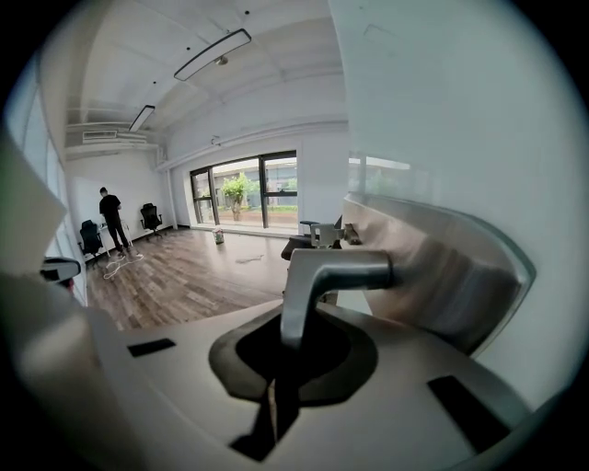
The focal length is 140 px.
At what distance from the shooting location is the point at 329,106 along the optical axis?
1759mm

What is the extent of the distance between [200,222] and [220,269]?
3.176 metres

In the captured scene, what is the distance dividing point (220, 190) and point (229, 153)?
109.6cm

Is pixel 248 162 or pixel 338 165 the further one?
pixel 248 162

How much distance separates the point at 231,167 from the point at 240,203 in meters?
0.962

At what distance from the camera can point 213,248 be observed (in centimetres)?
250.7

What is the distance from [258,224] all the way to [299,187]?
5.012 feet

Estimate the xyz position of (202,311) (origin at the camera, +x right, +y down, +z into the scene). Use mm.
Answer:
(-923, 789, 1115)

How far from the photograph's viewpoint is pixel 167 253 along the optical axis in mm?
2289

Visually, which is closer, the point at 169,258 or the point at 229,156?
the point at 169,258

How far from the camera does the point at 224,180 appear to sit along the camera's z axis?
11.078 ft

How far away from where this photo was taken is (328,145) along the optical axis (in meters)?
2.123

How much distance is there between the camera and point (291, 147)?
94.98 inches

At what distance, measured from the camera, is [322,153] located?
2.200m

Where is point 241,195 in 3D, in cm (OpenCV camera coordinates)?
(-136.5, -93.9, 335.5)

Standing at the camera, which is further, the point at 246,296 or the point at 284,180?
the point at 284,180

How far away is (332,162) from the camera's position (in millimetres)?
2186
